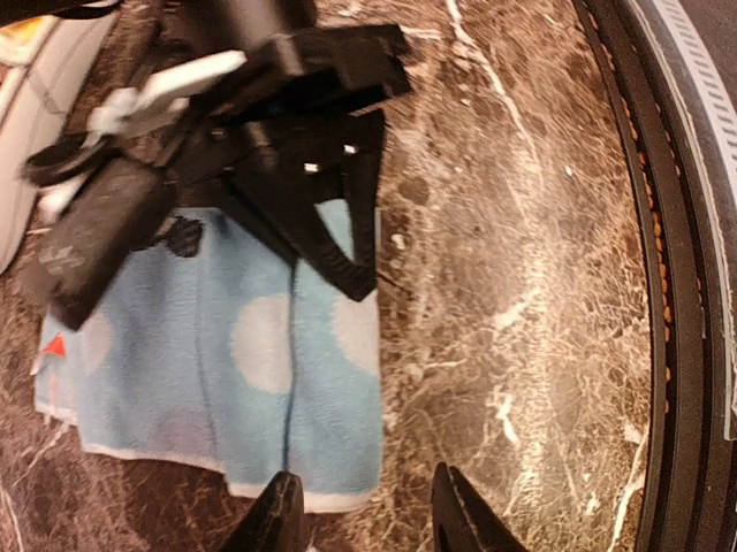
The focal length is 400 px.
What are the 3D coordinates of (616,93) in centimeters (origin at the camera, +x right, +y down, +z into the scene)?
(16.9, -12.0, 20.1)

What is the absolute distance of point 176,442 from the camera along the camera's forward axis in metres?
0.175

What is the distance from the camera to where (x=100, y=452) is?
0.176 m

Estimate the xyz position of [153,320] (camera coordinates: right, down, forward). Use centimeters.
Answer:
(-10.3, 2.1, 18.0)

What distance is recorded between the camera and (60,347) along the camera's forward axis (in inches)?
7.34

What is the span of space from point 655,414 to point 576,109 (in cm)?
18.1

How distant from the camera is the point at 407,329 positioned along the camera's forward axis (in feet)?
0.601

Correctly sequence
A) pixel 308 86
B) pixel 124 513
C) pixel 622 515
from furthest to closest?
pixel 124 513, pixel 622 515, pixel 308 86

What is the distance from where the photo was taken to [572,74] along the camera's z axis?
207 mm

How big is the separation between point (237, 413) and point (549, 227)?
17.7 centimetres

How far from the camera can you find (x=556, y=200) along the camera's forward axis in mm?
189

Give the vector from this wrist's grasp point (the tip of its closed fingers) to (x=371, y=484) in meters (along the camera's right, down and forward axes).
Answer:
(0.003, 0.035, 0.061)

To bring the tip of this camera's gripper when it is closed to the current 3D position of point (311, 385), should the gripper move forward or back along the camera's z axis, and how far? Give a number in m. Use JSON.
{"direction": "forward", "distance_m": 0.065}

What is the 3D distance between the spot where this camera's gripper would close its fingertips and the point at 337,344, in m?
0.072

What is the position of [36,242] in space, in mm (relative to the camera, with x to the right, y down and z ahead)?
(-238, -26, 224)

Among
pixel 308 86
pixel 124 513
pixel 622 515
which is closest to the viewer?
pixel 308 86

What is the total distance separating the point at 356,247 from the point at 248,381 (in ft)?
0.247

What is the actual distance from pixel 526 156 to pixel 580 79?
8.1 centimetres

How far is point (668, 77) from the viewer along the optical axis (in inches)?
7.80

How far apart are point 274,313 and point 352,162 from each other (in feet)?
0.239

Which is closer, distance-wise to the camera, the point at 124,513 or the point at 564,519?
the point at 564,519

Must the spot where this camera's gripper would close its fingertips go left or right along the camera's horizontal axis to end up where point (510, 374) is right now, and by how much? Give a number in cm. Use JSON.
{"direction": "right", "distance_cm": 6.9}

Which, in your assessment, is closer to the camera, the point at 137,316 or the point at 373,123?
the point at 373,123

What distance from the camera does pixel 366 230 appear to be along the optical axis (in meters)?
0.164

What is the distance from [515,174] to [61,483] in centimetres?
33.5

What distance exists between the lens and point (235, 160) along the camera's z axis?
12.2 cm
